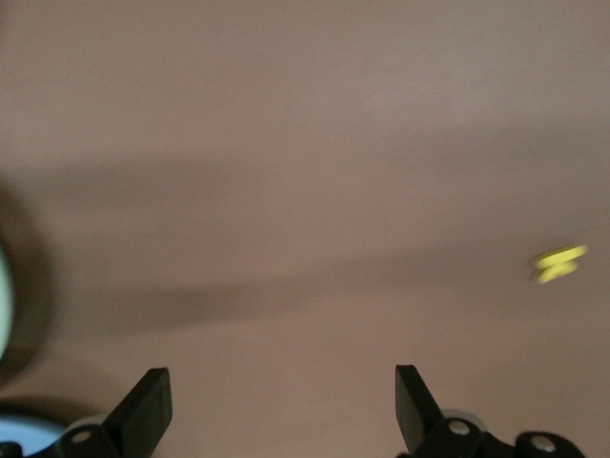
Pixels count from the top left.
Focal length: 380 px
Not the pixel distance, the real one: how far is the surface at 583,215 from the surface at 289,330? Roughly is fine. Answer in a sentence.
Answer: The real-world distance between the surface at 583,215 and the surface at 289,330 is approximately 25 cm.
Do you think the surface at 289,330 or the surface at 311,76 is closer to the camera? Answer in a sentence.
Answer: Of the surface at 289,330 and the surface at 311,76, the shallower in depth is the surface at 311,76.
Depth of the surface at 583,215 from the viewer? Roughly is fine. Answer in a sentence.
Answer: Looking through the camera, the surface at 583,215 is about 30 cm away.
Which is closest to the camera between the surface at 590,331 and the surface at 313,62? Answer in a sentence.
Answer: In the comparison between the surface at 590,331 and the surface at 313,62, the closer to the camera is the surface at 313,62.
